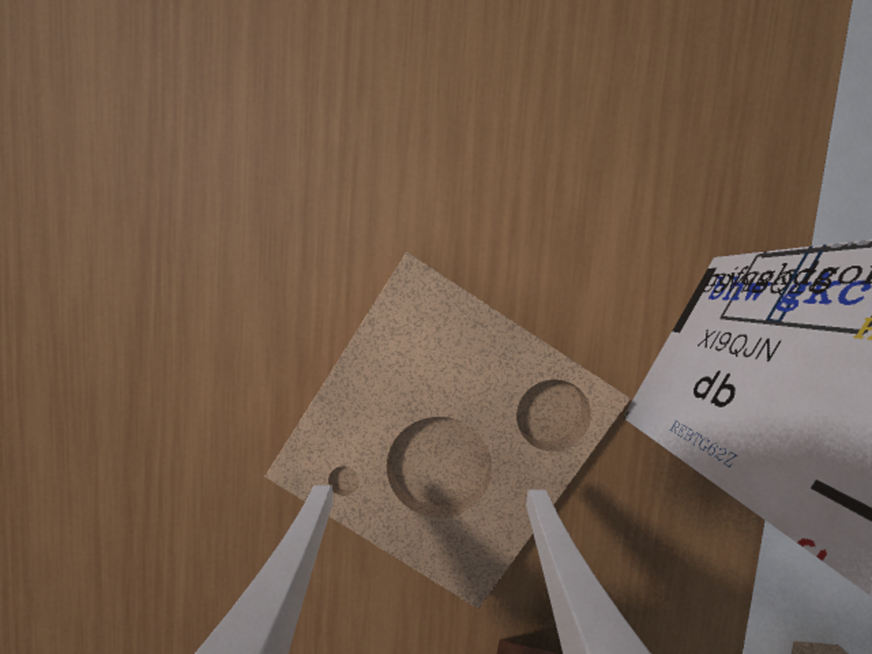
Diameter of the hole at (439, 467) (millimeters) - 50 mm
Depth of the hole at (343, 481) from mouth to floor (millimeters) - 5 mm
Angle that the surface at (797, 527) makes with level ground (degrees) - 90°
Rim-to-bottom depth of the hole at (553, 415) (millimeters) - 13 mm
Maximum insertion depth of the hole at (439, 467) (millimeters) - 11 mm
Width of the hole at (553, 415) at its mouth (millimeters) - 34 mm
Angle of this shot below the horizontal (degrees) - 84°
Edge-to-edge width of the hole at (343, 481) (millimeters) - 15 mm
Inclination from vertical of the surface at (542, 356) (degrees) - 90°
